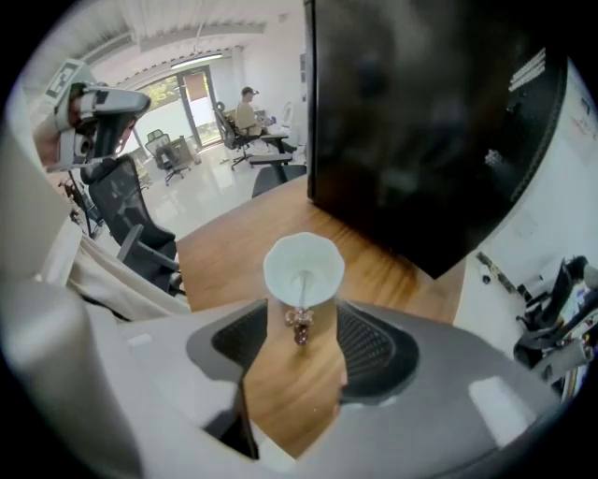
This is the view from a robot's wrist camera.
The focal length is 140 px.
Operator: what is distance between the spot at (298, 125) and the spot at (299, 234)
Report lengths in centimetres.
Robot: ~292.8 cm.
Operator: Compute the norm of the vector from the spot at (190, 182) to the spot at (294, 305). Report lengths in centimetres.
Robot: ~330.5 cm.
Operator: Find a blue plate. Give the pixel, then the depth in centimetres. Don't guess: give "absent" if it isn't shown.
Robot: absent
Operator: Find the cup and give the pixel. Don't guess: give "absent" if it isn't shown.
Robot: (304, 272)
